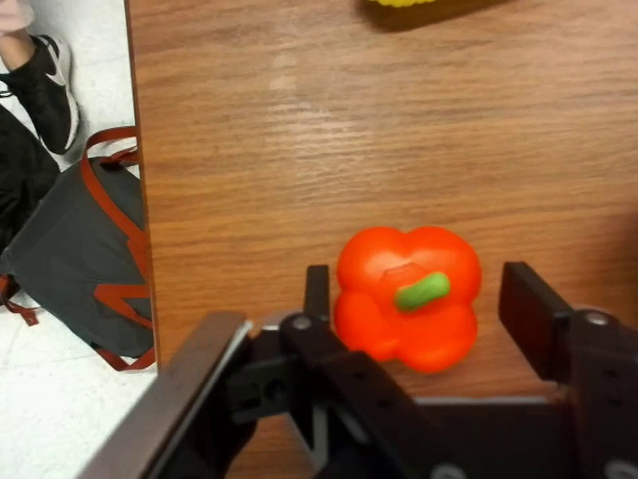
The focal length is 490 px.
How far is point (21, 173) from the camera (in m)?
0.978
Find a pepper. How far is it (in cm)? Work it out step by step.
Pixel: (409, 273)
Edges: (340, 294), (472, 302)
Size in pixels = sqrt((472 - 340)^2 + (302 - 294)^2) = 132 px
Physical size ≈ 4.3 cm
Distance = focal length * physical size / size in pixels = 490 * 4.3 / 132 = 16.0 cm
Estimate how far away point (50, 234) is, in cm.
91.4
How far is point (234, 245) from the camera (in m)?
0.222
